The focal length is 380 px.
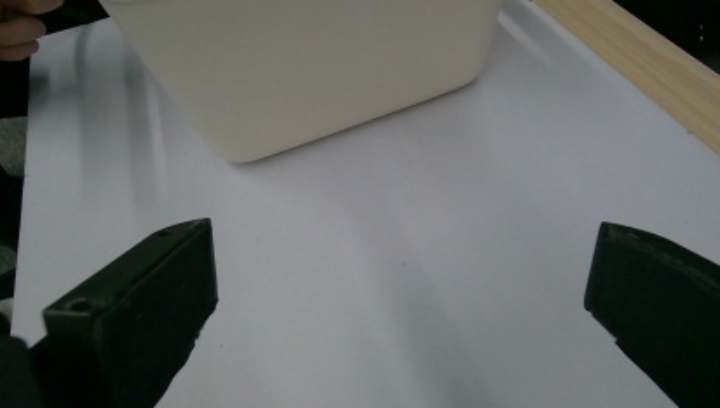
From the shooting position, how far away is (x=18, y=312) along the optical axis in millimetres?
263

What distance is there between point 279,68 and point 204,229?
175 millimetres

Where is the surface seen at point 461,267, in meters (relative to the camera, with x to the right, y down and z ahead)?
(0.067, 0.042, 0.249)

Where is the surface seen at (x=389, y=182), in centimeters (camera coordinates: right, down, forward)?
(2.3, -1.7, 28.9)

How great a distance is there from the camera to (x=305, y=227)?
10.84 inches

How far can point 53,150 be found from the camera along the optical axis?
1.110 feet

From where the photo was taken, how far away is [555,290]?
23.6 cm

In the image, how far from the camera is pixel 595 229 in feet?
0.836

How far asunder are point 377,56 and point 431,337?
18.4 centimetres

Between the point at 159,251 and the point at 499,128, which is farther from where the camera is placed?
the point at 499,128

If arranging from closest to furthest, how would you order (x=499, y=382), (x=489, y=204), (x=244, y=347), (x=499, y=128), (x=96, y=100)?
(x=499, y=382) < (x=244, y=347) < (x=489, y=204) < (x=499, y=128) < (x=96, y=100)

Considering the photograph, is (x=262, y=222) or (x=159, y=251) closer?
(x=159, y=251)

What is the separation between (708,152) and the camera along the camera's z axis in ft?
0.913

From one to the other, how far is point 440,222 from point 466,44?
0.133m

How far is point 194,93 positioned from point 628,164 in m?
0.307

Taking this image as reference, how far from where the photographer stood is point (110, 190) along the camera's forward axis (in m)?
0.310

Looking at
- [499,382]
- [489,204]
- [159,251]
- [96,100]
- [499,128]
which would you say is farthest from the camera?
[96,100]

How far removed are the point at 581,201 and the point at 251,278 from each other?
23.7 cm

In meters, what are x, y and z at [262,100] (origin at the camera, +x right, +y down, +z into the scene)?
(-0.065, -0.069, 0.251)

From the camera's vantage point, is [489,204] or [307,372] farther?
[489,204]

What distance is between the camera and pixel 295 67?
0.238m

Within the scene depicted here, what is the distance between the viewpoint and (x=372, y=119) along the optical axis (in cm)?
31.1
